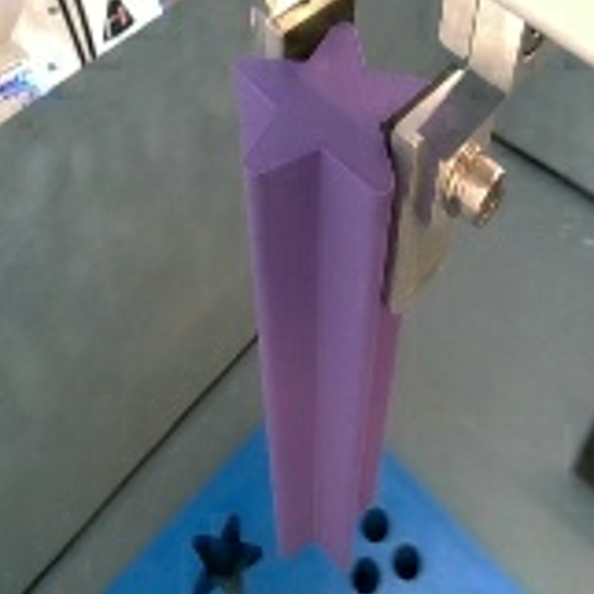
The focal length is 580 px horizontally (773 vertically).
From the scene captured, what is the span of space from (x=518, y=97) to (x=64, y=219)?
46.1 cm

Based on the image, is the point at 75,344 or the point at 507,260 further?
the point at 507,260

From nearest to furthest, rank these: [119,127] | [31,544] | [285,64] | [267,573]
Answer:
[285,64] < [267,573] < [31,544] < [119,127]

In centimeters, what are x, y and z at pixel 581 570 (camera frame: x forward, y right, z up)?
(38.5, 19.8, -14.2)

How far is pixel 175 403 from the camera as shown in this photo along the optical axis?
462mm

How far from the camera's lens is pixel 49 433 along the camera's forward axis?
0.41 m

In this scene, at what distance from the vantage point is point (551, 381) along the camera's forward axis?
466mm

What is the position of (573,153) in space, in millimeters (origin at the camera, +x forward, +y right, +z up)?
(582, 282, 110)

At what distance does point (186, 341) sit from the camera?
1.540 feet

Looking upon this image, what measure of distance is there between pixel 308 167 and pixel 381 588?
267 millimetres

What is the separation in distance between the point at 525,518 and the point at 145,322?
30.6 centimetres

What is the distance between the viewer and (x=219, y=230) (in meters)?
0.49

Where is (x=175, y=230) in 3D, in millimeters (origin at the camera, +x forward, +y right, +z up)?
(469, -97, 39)

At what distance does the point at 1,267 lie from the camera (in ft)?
1.33

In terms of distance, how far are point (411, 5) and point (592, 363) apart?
1.084ft

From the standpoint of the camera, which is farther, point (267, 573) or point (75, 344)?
point (75, 344)

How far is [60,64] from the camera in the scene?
0.57 metres

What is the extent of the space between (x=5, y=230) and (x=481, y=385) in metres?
0.37

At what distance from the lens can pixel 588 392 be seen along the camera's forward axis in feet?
1.50

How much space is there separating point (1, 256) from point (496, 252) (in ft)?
1.37

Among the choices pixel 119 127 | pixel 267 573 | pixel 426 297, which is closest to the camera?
pixel 267 573

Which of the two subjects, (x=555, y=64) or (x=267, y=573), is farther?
(x=555, y=64)

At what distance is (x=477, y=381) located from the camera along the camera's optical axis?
0.47 m
